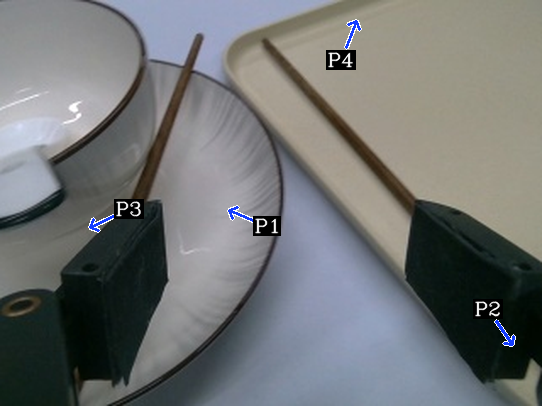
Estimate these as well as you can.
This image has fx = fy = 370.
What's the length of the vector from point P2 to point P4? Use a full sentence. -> The distance from point P2 to point P4 is 26.5 centimeters.
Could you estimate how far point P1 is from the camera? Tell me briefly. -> Point P1 appears at a camera distance of 17.3 centimeters.
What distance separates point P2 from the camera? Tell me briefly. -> The camera is separated from point P2 by 7.1 centimeters.
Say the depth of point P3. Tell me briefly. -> Point P3 sits 16.7 centimeters from the camera.
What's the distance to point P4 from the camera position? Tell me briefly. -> The camera is separated from point P4 by 27.9 centimeters.
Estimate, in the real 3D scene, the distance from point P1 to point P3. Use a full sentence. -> In the real scene, point P1 and point P3 are separated by 6.6 centimeters, point to point.
